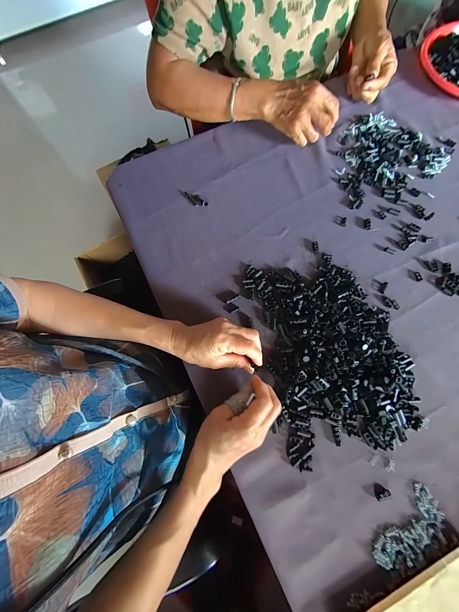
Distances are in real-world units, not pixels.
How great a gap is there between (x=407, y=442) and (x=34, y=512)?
1.367 ft

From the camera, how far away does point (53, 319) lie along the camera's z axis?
29.7 centimetres

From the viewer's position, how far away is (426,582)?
10.80 inches

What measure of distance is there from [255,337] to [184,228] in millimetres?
236

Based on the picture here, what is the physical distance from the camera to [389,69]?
1.442 ft

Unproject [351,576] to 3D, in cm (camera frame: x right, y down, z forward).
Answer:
(14.9, 33.2, 28.7)

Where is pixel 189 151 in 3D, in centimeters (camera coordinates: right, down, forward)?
(-7.8, -30.4, 46.0)

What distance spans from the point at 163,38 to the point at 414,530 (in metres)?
0.812

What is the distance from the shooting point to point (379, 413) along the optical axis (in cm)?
31.7

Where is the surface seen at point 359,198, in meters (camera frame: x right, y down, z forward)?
(0.235, -0.195, 0.423)

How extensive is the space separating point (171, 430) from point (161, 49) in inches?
24.45

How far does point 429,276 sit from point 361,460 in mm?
305

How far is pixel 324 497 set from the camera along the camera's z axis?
30.6cm

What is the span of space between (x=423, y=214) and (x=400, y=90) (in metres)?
0.316

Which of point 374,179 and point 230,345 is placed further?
point 374,179

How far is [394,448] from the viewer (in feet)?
1.040

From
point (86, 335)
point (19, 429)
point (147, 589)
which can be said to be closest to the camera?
point (19, 429)

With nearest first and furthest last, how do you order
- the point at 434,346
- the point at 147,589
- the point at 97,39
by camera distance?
the point at 147,589 < the point at 434,346 < the point at 97,39

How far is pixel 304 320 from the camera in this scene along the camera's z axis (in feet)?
1.136

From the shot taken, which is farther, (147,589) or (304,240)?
(304,240)

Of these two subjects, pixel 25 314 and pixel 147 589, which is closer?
pixel 147 589

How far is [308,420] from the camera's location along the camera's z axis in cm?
32.5

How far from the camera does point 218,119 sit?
45.9 cm
